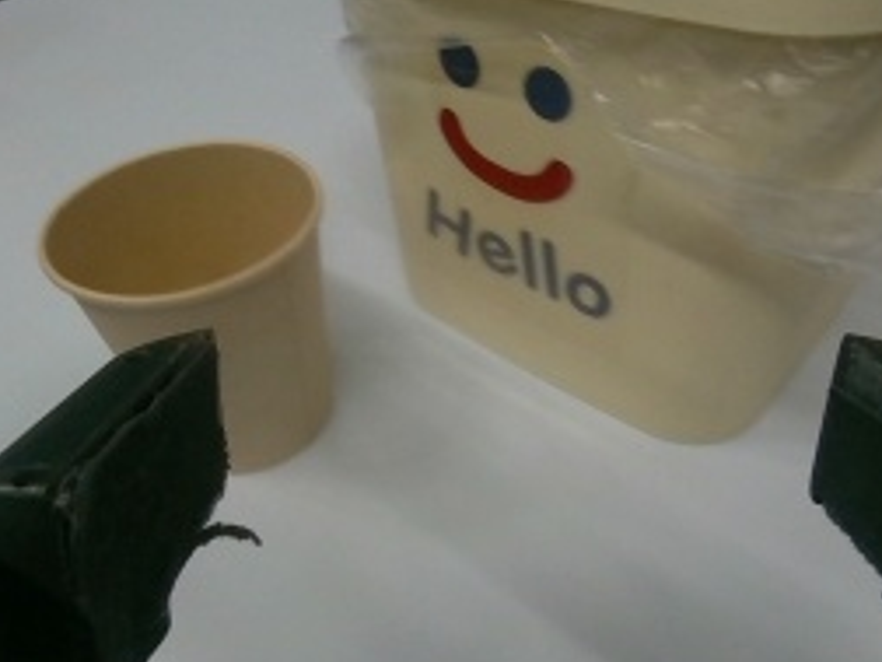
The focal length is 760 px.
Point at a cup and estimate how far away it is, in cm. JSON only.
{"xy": [197, 295], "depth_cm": 17.7}
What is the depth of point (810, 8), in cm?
13.3
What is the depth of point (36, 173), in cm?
37.9
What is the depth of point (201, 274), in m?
0.25
